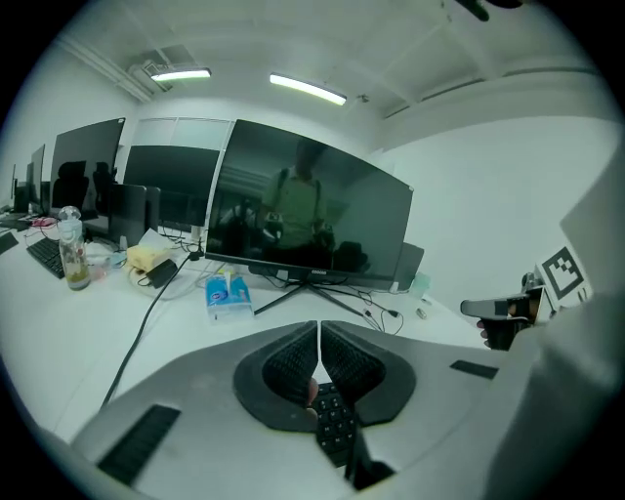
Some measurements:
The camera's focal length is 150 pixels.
Seen from the camera, the surface at [263, 277] lies at a depth of 50.2cm.
Along the camera's viewing axis, the surface at [292, 320] is 34.5cm out.
Seen from the camera, of the surface at [424, 307] and the surface at [331, 131] the further one is the surface at [331, 131].
Between the surface at [292, 320] and the surface at [246, 274], the distance is 24.9cm.
The estimated depth of the surface at [258, 228] from the camera is 33.9cm.
The distance between the lens and the surface at [205, 196] is 54.8cm.
The range from the camera to the surface at [246, 274] is 48.6cm.
